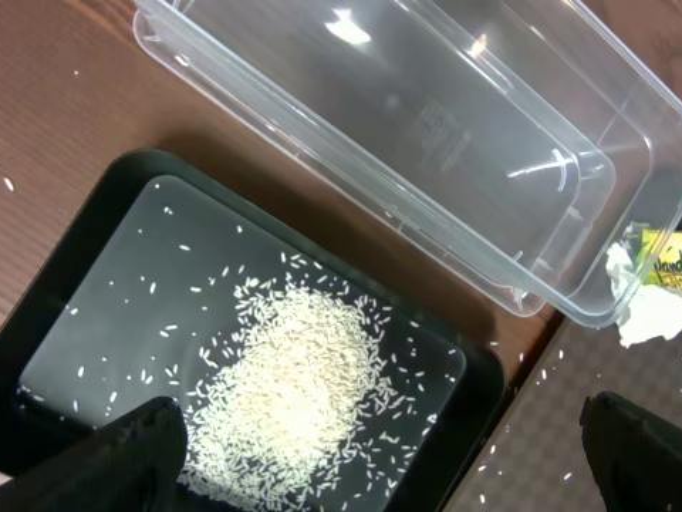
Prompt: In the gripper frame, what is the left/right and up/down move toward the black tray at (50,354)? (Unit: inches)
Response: You'd move 8 in to the left and 4 in down.

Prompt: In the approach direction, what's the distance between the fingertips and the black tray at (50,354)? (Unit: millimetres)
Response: Estimated 146 mm.

